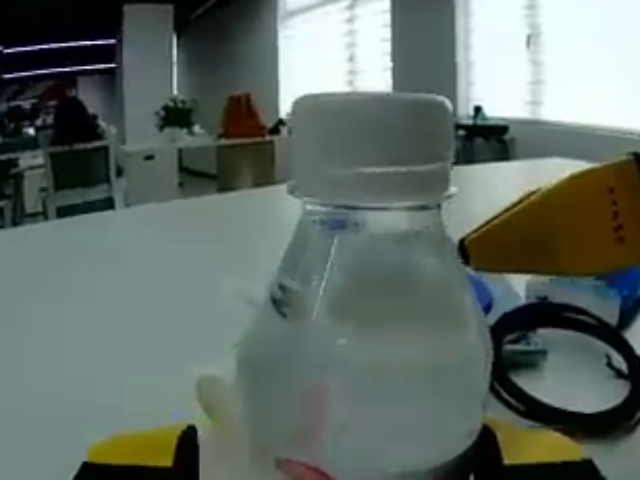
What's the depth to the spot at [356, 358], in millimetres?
80 mm
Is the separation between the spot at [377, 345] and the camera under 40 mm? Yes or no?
No
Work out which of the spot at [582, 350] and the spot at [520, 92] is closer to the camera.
The spot at [582, 350]
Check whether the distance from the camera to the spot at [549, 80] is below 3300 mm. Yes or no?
Yes
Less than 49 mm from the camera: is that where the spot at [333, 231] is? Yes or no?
No
